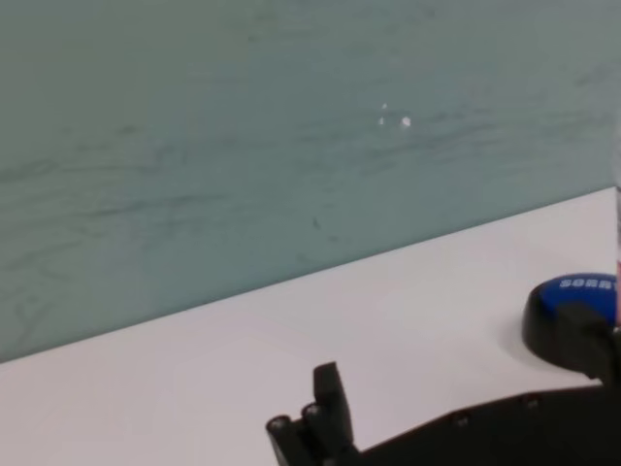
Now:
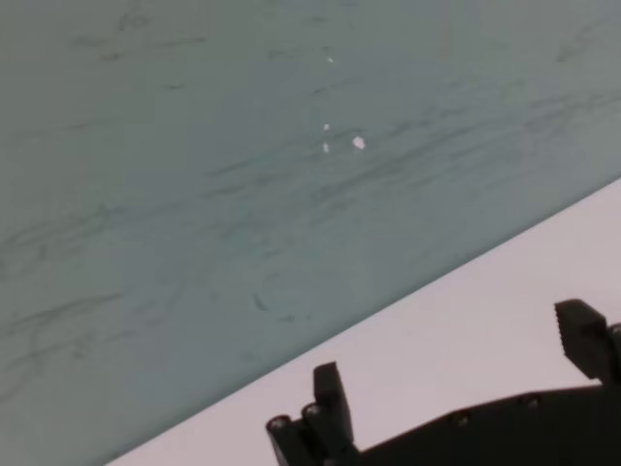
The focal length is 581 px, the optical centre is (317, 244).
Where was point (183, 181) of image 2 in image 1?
[279, 127]
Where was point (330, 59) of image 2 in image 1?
[395, 58]
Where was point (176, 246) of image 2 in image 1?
[266, 170]
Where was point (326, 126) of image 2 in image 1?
[384, 105]
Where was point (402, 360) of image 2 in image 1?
[406, 278]
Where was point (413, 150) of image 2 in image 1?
[446, 135]
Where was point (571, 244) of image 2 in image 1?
[555, 226]
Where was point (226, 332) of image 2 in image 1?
[288, 238]
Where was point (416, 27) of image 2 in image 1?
[464, 44]
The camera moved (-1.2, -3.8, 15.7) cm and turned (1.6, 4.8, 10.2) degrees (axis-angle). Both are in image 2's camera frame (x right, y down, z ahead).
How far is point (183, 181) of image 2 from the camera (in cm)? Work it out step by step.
Match in image 1: (279, 127)
Lens distortion: small
Without the rotation = (279, 127) rotated by (-1.6, -4.8, -10.2) degrees = (211, 156)
Disparity in x = 211 − 183 = 28 px
Pixels from centre = 211 − 317 = -106 px
Depth = (focal length × move right − pixels from centre × move ahead) / disparity = (581 × (-1.2) − (-106) × 15.7) / 28 = (-697.2 − (-1664.2)) / 28 = 967 / 28 = 34.5 cm
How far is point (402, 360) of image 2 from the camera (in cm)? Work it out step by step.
Match in image 1: (406, 278)
Lens distortion: small
Without the rotation = (406, 278) rotated by (-1.6, -4.8, -10.2) degrees = (363, 282)
Disparity in y = 282 − 360 = -78 px
Pixels from centre = 282 − 244 = 38 px
Depth = (focal length × move down − pixels from centre × move ahead) / disparity = (581 × (-3.8) − 38 × 15.7) / (-78) = (-2207.8 − 596.6) / (-78) = -2804.4 / (-78) = 36.0 cm
